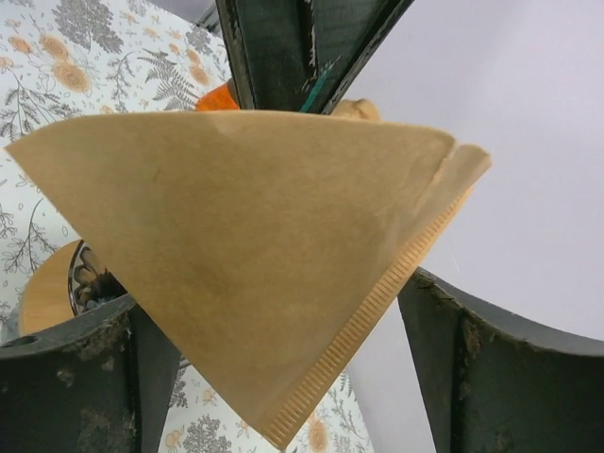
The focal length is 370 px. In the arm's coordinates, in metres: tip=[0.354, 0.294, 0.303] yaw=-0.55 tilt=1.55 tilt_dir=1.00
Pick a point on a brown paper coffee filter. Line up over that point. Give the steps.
Brown paper coffee filter: at (353, 195)
Spot straight below the gripper: (28, 395)
Error right in the image ≈ -0.037 m (measured in the arm's xy plane; from this camera angle, the point appears right of the landing spot)
Error up in the image ≈ -0.017 m (measured in the arm's xy plane; from this camera angle, the point appears above the landing spot)
Image right, in the arm's axes = (cos(yaw), sin(yaw)) = (cos(-0.55), sin(-0.55)) = (0.853, -0.523)
Image up, in the arm's axes = (-sin(yaw), cos(yaw)) = (0.523, 0.853)
Move = error right × image right + error up × image up = -0.037 × (0.853, -0.523) + (-0.017) × (0.523, 0.853) = (-0.040, 0.005) m
Target = tip + move = (0.354, 0.294) + (-0.040, 0.005) = (0.314, 0.299) m
Distance to move = √((-0.040)² + 0.005²) = 0.040 m
Lined up to begin with (within 0.02 m)? 0.040 ≥ 0.02, so no
